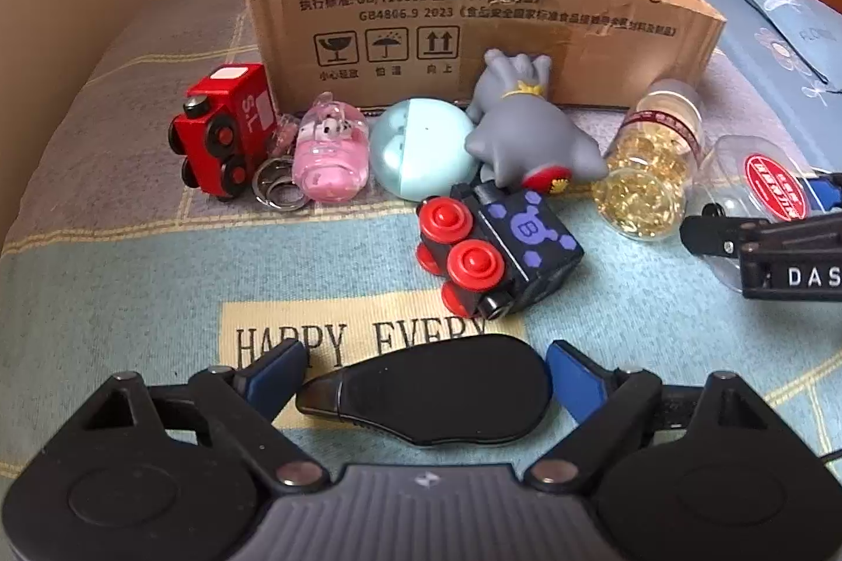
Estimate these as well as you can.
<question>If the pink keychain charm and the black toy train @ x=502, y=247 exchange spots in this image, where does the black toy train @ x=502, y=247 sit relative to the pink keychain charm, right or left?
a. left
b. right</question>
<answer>a.</answer>
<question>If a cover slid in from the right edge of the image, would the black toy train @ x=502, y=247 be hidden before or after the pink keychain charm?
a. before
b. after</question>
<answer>a.</answer>
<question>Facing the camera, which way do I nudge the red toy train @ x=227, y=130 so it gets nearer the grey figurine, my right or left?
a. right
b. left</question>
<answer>b.</answer>
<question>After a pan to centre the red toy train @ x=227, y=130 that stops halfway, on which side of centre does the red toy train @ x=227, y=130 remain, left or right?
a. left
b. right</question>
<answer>a.</answer>
